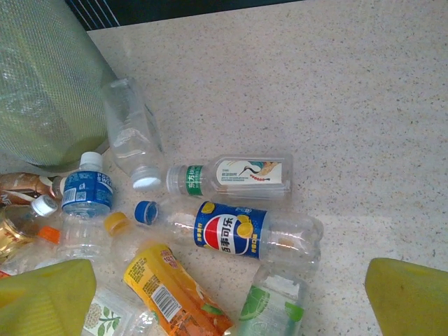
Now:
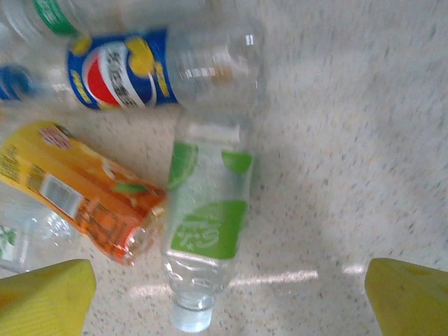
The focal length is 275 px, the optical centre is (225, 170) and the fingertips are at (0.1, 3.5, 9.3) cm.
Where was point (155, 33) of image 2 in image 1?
[256, 215]
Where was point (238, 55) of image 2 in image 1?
[305, 241]
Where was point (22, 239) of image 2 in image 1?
[122, 327]
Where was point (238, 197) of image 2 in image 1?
out of view
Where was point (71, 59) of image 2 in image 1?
[199, 213]
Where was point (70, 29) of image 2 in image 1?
[199, 193]
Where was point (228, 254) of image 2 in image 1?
out of view
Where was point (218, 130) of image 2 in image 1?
[284, 286]
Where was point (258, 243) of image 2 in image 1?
out of view
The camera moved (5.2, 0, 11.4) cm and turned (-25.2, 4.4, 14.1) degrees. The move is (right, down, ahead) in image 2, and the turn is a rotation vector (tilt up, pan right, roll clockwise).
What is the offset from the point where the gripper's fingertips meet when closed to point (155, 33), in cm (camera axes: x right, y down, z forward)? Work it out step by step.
Same point in image 1: (256, 215)
Lens distortion: small
With the camera's turn undone = (256, 215) rotated by (25.2, -4.4, -14.1) degrees = (230, 86)
Parallax in x = 230 - 155 = 75 px
Pixels from centre = 230 - 225 = 5 px
Depth = (focal length · move right - pixels from centre · move ahead) / parallax = (275 · 5.2 - 5 · 11.4) / 75 = (1430 - 57) / 75 = 1373 / 75 = 18.3 cm
Right of the camera = (x - centre x) · depth / focal length = (155 - 225) · 18.3 / 275 = -4.7 cm
Down from the camera = (y - centre y) · depth / focal length = (33 - 170) · 18.3 / 275 = -9.1 cm
Offset = (right, down, depth) - fingertips = (-4.7, -9.1, 18.3) - (0.1, 3.5, 9.3) = (-4.8, -12.6, 9.0) cm
Between the fingers? no
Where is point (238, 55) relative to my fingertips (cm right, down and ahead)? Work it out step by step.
Same point in image 1: (305, 241)
Lens distortion: small
With the camera's turn undone = (305, 241) rotated by (25.2, -4.4, -14.1) degrees = (282, 100)
Parallax in y = 100 - 55 = 45 px
Pixels from centre = 100 - 170 = -70 px
Depth = (focal length · move down - pixels from centre · move ahead) / parallax = (275 · 0 - (-70) · 11.4) / 45 = (0 - (-798)) / 45 = 798 / 45 = 17.7 cm
Right of the camera = (x - centre x) · depth / focal length = (238 - 225) · 17.7 / 275 = 0.8 cm
Down from the camera = (y - centre y) · depth / focal length = (55 - 170) · 17.7 / 275 = -7.4 cm
Offset = (right, down, depth) - fingertips = (0.8, -7.4, 17.7) - (0.1, 3.5, 9.3) = (0.7, -10.9, 8.4) cm
Between the fingers? no
